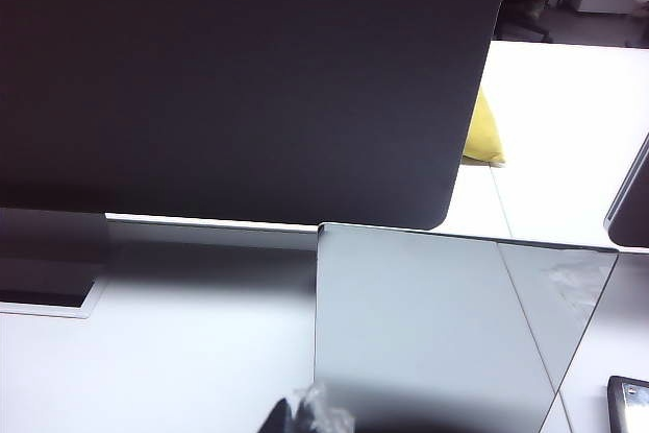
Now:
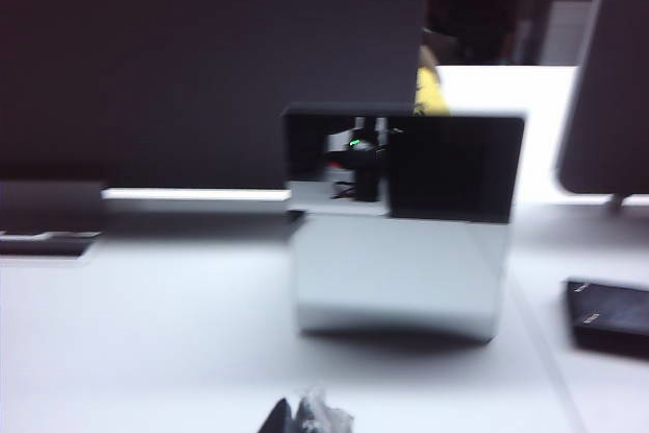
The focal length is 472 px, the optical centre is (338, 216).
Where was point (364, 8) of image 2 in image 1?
[412, 49]
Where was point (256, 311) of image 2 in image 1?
[274, 393]
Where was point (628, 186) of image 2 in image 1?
out of view
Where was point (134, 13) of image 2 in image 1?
[136, 38]
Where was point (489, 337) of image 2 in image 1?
out of view
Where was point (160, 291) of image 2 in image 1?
[171, 358]
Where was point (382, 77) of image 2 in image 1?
[426, 124]
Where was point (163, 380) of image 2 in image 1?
out of view
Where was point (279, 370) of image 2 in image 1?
out of view
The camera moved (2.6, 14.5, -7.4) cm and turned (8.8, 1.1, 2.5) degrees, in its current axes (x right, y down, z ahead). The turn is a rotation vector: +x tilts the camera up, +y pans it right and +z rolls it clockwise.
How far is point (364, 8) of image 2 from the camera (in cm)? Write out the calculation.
Match in image 1: (412, 49)
Lens distortion: small
Corrected for the turn = (412, 49) rotated by (-8.8, -1.1, -2.5) degrees = (394, 125)
Disparity in y = 125 − 8 = 117 px
Pixels from centre = 125 − 216 = -91 px
Depth = (focal length × move down − pixels from centre × move ahead) / disparity = (472 × 14.5 − (-91) × (-7.4)) / 117 = (6844 − 673.4) / 117 = 6170.6 / 117 = 52.7 cm
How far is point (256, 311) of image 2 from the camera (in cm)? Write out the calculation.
Match in image 1: (274, 393)
Lens distortion: small
Corrected for the turn = (274, 393) rotated by (-8.8, -1.1, -2.5) degrees = (270, 485)
Disparity in y = 485 − 311 = 174 px
Pixels from centre = 485 − 216 = 269 px
Depth = (focal length × move down − pixels from centre × move ahead) / disparity = (472 × 14.5 − 269 × (-7.4)) / 174 = (6844 − (-1990.6)) / 174 = 8834.6 / 174 = 50.8 cm
